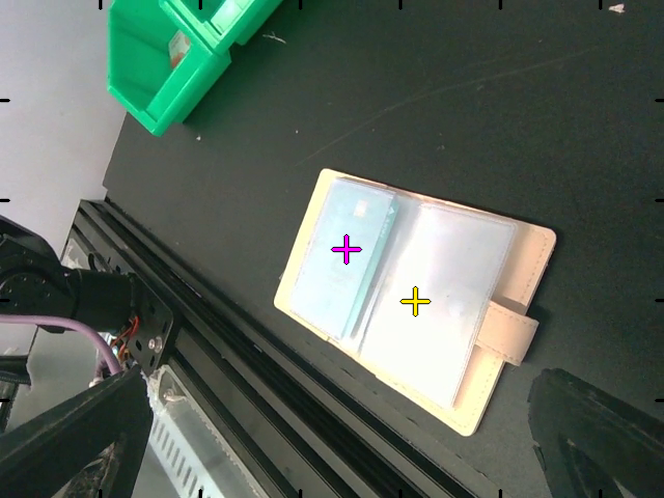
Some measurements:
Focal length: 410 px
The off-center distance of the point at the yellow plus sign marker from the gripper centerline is 0.041 metres right.
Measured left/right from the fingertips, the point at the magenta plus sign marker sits 0.006 metres right.
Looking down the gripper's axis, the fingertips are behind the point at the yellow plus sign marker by 0.110 metres.
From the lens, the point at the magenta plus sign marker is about 0.254 metres away.
